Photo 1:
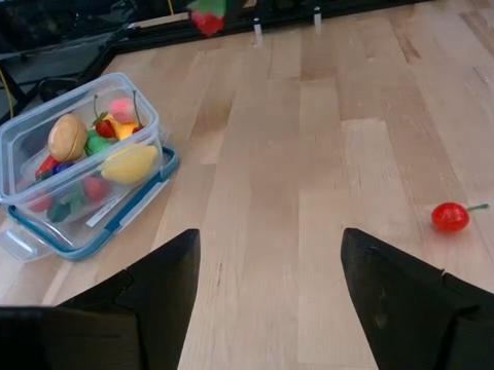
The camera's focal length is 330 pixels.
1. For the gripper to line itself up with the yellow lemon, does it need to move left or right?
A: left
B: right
A
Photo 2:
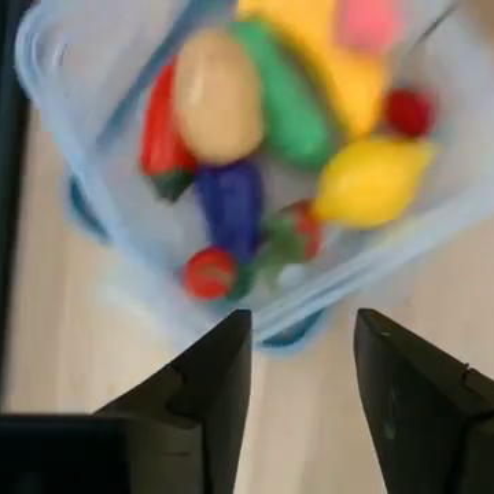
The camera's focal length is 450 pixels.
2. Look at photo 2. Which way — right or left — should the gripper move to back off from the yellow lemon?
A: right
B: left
B
